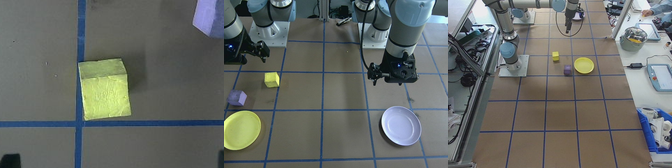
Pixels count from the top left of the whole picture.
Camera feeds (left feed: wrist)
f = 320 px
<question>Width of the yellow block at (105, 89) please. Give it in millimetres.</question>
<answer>58 mm</answer>
